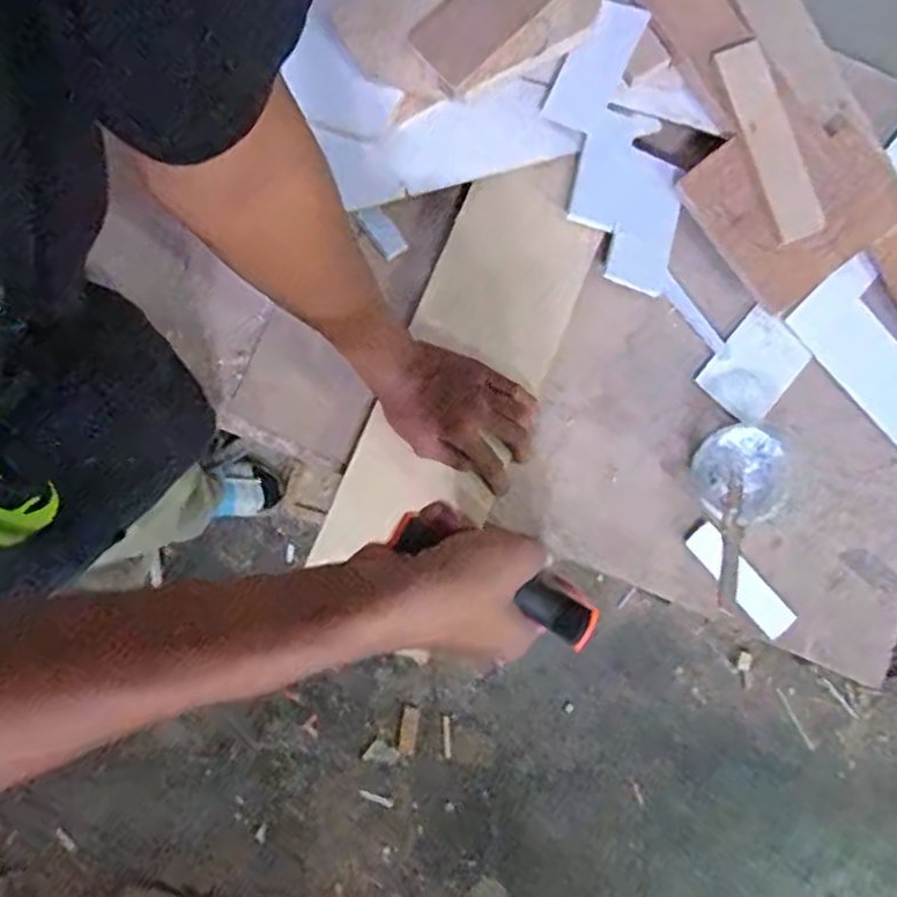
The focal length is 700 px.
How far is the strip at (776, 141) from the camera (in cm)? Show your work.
Opposite edges: (734, 46), (806, 237)
Physical size ≈ 18.3 cm
Size in the image = √((806 - 734)² + (237 - 46)²) = 204 px
Distance = focal length × physical size / size in the image = 700 × 18.3 / 204 = 62.8 cm
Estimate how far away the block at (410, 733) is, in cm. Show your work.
Opposite edges: (411, 705), (403, 756)
Physical size ≈ 10.7 cm
Size in the image = √((411 - 403)² + (756 - 705)²) = 52 px
Distance = focal length × physical size / size in the image = 700 × 10.7 / 52 = 144.0 cm
